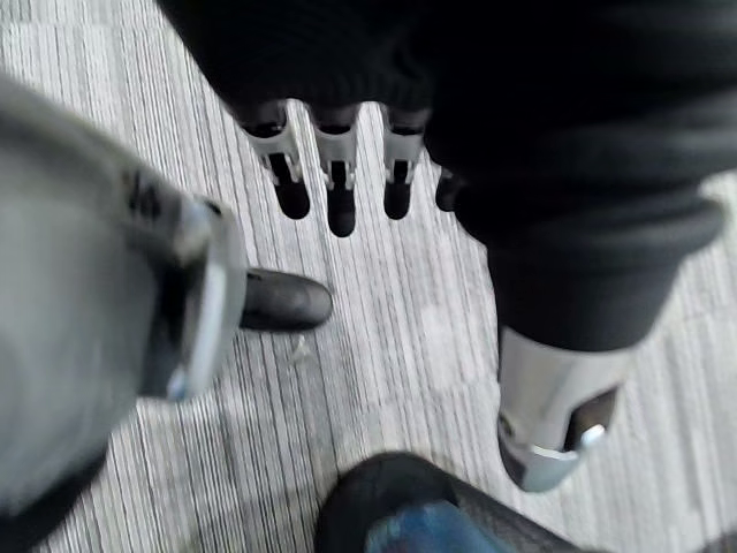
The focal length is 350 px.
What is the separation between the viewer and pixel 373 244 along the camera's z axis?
0.438m

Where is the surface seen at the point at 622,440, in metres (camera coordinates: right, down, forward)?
(0.370, 0.236, 0.532)

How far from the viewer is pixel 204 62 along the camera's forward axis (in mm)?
72

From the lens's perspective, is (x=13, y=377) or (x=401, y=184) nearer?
(x=13, y=377)

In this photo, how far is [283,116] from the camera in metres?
0.118

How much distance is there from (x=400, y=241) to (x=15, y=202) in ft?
1.279

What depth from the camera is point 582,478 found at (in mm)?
497

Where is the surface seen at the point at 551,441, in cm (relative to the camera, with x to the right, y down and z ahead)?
(3.3, 3.0, 6.8)

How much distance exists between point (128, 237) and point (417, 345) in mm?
370

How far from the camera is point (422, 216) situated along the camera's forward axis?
0.466 m

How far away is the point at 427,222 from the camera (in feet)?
1.535

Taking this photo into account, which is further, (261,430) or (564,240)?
(261,430)

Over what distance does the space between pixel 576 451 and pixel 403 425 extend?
375mm

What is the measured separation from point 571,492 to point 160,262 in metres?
0.587

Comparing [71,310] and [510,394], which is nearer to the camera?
[510,394]

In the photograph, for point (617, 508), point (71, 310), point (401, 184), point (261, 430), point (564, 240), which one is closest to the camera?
point (564, 240)

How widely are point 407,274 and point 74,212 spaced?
0.376 meters

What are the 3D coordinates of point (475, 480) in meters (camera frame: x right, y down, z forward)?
(0.119, 0.244, 0.436)

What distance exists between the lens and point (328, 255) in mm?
415

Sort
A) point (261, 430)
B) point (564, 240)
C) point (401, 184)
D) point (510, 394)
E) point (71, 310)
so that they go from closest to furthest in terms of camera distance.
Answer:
point (564, 240)
point (510, 394)
point (71, 310)
point (401, 184)
point (261, 430)

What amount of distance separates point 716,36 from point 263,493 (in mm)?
430

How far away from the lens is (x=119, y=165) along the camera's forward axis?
106mm

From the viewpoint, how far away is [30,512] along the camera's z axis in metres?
0.087
